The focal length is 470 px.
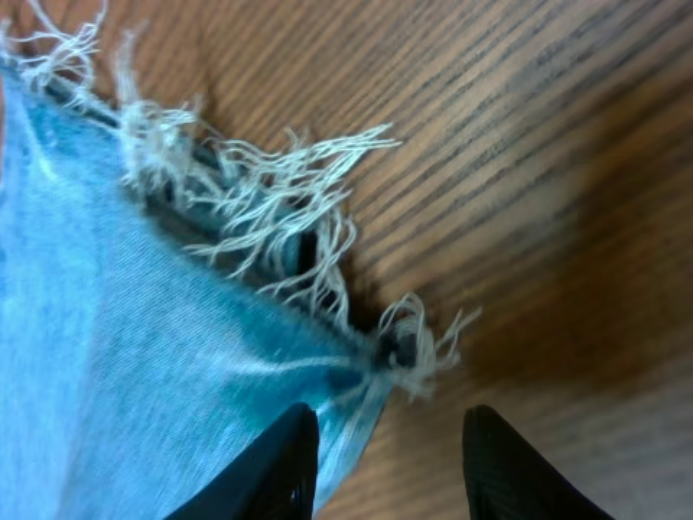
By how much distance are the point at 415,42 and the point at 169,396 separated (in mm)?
122

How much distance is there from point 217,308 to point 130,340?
0.041 metres

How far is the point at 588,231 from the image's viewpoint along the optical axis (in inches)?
3.41

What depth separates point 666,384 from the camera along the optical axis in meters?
0.086

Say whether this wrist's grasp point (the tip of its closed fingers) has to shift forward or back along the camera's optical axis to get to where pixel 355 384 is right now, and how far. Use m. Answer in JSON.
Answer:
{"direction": "forward", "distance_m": 0.023}

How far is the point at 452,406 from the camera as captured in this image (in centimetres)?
11.1

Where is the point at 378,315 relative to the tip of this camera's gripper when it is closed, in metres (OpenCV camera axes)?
(0.000, -0.021, 0.020)

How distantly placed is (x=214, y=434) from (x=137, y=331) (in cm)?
4.0

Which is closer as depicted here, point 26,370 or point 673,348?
point 673,348

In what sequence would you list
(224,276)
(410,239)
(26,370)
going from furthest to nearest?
(26,370) > (224,276) > (410,239)

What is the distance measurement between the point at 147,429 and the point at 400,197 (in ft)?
0.381

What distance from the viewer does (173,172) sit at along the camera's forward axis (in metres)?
0.132

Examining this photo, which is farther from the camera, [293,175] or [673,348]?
[293,175]

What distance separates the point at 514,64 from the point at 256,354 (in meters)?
0.093

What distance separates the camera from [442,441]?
11.4 centimetres

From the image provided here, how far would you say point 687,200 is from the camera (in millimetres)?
77

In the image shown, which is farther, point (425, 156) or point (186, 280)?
point (186, 280)

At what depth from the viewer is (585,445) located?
0.097 meters

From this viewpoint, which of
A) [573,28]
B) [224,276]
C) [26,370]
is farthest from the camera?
[26,370]

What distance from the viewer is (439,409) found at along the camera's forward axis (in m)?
0.113

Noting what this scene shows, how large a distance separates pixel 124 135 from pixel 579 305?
5.00 inches

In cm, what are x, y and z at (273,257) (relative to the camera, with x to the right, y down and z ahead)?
(-1.8, -0.1, 12.2)

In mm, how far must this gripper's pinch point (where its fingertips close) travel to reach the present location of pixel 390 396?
24

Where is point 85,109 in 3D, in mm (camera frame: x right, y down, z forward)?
(-76, -45, 144)

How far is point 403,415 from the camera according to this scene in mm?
118

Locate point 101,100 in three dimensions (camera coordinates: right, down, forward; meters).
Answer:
(-0.071, -0.047, 0.144)

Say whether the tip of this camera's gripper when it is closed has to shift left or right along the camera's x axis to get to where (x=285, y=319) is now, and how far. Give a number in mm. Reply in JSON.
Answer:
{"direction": "left", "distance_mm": 24}
